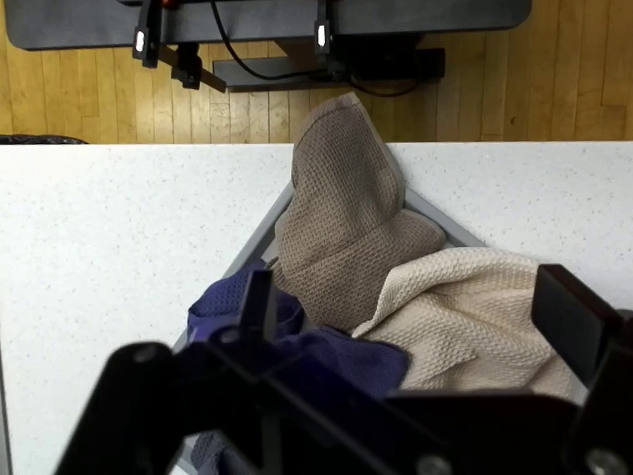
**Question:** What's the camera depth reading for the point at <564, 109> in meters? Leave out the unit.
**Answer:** 1.25

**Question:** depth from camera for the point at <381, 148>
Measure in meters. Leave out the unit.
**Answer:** 0.47

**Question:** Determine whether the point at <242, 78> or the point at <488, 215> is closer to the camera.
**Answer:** point at <488, 215>

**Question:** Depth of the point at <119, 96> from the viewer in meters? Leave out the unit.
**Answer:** 1.45

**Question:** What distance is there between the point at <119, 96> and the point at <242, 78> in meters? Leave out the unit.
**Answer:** 0.42

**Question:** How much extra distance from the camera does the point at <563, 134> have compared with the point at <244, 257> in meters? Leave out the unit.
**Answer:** 0.75

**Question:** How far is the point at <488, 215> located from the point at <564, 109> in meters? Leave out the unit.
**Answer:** 0.95

